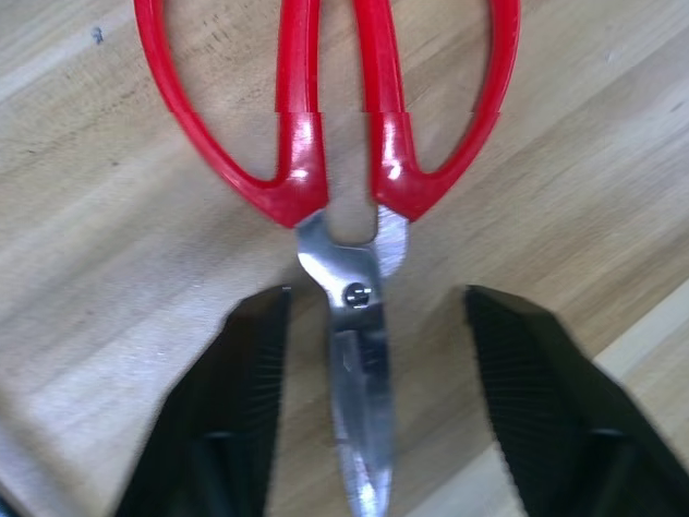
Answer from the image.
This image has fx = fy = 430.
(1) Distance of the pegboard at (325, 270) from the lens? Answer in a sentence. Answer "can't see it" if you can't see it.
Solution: can't see it
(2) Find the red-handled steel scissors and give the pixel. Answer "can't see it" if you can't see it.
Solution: (355, 274)
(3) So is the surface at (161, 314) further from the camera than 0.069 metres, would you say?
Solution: Yes
